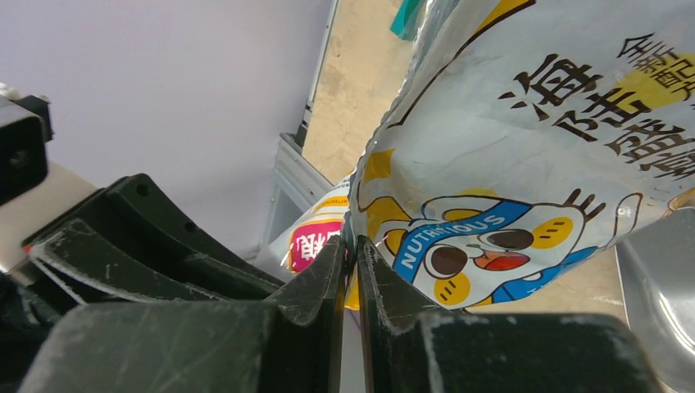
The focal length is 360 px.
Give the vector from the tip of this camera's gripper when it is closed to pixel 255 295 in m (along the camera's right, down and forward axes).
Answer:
(-0.050, 0.023, 0.037)

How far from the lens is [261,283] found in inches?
7.33

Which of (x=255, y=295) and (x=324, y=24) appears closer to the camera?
(x=255, y=295)

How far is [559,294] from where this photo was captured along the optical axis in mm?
347

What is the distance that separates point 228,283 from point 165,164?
1.534 feet

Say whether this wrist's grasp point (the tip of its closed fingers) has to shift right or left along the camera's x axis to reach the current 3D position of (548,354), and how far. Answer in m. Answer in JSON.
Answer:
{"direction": "right", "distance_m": 0.019}

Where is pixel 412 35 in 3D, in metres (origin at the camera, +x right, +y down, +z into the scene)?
(0.070, -0.198, 0.423)

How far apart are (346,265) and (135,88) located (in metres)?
0.498

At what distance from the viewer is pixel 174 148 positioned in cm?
56.9

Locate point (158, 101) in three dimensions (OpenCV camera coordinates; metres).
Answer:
(-0.283, -0.144, 0.511)

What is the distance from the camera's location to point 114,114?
0.484 metres

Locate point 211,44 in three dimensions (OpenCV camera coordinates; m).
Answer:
(-0.205, -0.226, 0.508)

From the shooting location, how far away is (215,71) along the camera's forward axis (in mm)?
535

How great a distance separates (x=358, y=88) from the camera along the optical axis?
20.25 inches

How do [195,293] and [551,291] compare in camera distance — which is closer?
[195,293]

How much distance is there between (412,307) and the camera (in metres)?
0.079

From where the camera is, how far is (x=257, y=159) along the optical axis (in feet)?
2.227

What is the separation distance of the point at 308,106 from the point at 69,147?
36.3 centimetres

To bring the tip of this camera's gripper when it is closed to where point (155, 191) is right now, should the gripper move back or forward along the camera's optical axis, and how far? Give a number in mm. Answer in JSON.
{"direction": "forward", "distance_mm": 47}

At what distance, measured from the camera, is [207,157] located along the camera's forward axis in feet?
2.015

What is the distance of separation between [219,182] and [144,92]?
0.208 meters

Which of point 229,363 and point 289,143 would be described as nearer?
point 229,363

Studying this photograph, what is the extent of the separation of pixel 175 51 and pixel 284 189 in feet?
0.990

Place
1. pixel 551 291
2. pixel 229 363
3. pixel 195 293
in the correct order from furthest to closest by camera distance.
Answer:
1. pixel 551 291
2. pixel 195 293
3. pixel 229 363

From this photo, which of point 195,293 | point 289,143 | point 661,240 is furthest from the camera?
point 289,143

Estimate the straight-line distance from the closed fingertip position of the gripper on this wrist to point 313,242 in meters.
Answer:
0.077
